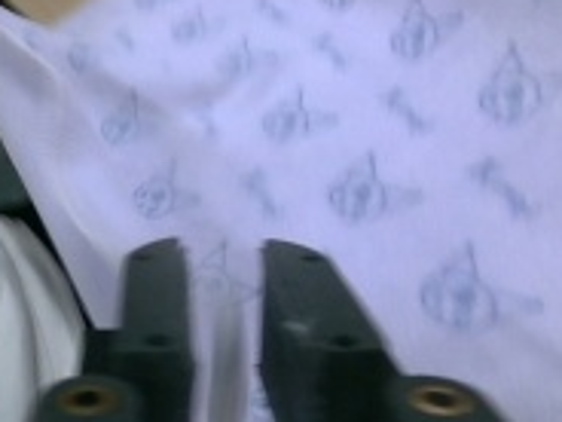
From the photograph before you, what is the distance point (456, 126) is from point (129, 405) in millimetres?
203

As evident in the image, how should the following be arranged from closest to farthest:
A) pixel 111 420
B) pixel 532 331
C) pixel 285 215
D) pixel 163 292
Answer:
pixel 111 420 → pixel 163 292 → pixel 532 331 → pixel 285 215

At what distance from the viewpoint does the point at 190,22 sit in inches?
13.86

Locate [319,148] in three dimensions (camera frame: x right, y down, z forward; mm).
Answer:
(13, -24, 265)

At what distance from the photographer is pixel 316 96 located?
0.283 metres

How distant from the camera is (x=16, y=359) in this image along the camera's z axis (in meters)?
0.258

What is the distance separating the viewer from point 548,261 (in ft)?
0.663

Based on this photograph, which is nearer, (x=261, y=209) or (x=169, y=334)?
(x=169, y=334)

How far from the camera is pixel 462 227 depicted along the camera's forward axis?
0.219 meters

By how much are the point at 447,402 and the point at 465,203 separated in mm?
162

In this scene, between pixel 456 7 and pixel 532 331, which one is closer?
pixel 532 331

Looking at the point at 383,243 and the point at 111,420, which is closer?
the point at 111,420

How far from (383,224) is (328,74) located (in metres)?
0.085

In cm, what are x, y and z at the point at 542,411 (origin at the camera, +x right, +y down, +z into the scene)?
(6.3, 5.0, 17.4)

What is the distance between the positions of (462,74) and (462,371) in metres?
0.118

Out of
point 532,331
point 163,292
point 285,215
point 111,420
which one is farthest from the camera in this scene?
point 285,215

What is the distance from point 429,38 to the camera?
0.275m

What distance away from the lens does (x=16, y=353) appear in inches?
10.26

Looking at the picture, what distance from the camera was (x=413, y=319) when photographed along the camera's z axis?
20.3 cm

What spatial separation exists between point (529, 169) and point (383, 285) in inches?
2.32

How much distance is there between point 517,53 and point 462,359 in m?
0.119

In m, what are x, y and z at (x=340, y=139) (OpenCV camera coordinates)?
(0.021, -0.027, 0.264)

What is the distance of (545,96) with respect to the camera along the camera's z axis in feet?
0.784
